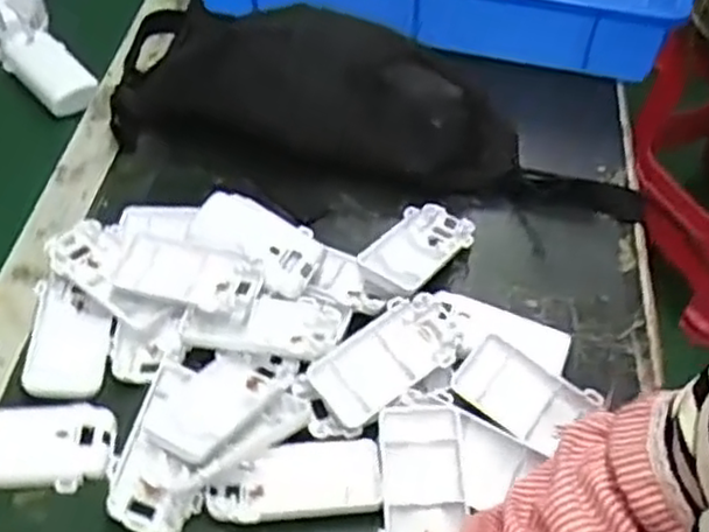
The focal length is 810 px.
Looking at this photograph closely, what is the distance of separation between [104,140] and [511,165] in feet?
1.04

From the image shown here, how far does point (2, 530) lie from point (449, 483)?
0.794ft

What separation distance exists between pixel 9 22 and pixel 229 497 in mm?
495

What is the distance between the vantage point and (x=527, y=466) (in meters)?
0.44

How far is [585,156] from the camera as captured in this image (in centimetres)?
63.5

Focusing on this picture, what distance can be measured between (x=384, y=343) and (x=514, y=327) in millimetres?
89

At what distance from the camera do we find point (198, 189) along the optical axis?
23.95 inches

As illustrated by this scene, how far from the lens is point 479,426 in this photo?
45.8cm

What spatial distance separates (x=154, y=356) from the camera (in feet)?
1.67

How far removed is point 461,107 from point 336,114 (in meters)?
0.10

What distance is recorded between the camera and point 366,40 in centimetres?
61.0

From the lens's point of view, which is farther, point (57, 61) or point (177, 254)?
point (57, 61)

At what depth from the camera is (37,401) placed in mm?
475

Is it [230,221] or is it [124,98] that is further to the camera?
[124,98]

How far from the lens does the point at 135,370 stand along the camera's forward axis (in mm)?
498

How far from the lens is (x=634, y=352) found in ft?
1.72

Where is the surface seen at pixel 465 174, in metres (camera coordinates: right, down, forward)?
(0.083, -0.068, 0.599)

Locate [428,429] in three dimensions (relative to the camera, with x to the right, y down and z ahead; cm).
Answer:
(4.2, 9.2, 45.3)

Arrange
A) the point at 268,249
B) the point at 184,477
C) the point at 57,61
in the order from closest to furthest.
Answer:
the point at 184,477
the point at 268,249
the point at 57,61

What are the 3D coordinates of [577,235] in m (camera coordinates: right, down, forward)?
(0.166, -0.023, 0.601)

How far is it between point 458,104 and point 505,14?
0.377ft

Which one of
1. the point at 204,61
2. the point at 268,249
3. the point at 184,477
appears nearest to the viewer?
the point at 184,477

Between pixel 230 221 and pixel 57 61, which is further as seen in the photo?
pixel 57 61
